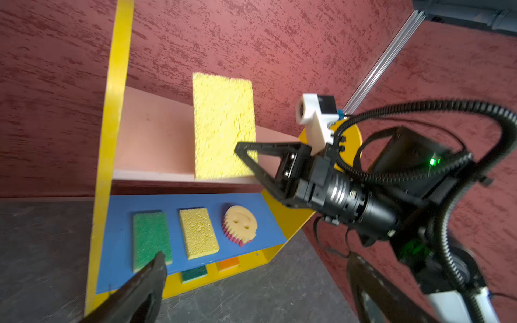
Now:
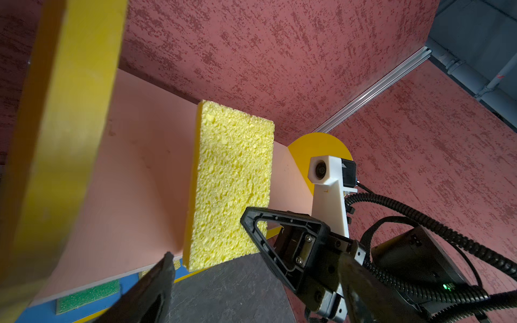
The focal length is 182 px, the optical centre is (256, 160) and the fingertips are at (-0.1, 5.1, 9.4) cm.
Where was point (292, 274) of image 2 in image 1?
[281, 184]
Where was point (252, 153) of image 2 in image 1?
[235, 102]
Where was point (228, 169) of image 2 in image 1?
[217, 113]
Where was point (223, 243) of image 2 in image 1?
[221, 163]
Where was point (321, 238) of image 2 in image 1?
[304, 154]
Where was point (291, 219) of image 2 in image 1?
[275, 145]
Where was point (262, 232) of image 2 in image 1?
[253, 158]
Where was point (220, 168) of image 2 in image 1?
[210, 112]
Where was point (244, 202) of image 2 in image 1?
[234, 136]
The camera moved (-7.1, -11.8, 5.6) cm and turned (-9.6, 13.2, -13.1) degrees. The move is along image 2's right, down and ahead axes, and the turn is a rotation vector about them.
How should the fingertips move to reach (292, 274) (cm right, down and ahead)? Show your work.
In image 1: (281, 184)
Lens distortion: small
With the camera's turn undone = (281, 184) rotated by (9.6, -13.2, 13.1) degrees = (237, 154)
Disparity in y = 154 − 274 = -120 px
Pixels from centre = 154 − 160 = -6 px
Depth = (focal length × move down − pixels from centre × move ahead) / disparity = (182 × (-11.8) − (-6) × 5.6) / (-120) = (-2147.6 − (-33.6)) / (-120) = -2114 / (-120) = 17.6 cm
Right of the camera ≈ 3.5 cm
Down from the camera ≈ 10.3 cm
From the fingertips = (right, down, depth) − fingertips = (3.5, 10.3, 17.6) − (-0.1, 5.1, 9.4) = (3.6, 5.2, 8.2) cm
Between the fingers? no
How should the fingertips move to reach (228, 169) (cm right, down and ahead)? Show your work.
In image 1: (217, 113)
Lens distortion: small
With the camera's turn undone = (217, 113) rotated by (9.6, -13.2, 13.1) degrees = (184, 59)
Disparity in y = 59 − 169 = -110 px
Pixels from centre = 59 − 160 = -101 px
Depth = (focal length × move down − pixels from centre × move ahead) / disparity = (182 × (-11.8) − (-101) × 5.6) / (-110) = (-2147.6 − (-565.6)) / (-110) = -1582 / (-110) = 14.4 cm
Right of the camera = (x − centre x) × depth / focal length = (228 − 256) × 14.4 / 182 = -2.2 cm
Down from the camera = (y − centre y) × depth / focal length = (169 − 160) × 14.4 / 182 = 0.7 cm
From the fingertips = (right, down, depth) − fingertips = (-2.2, 0.7, 14.4) − (-0.1, 5.1, 9.4) = (-2.1, -4.4, 5.0) cm
Between the fingers? no
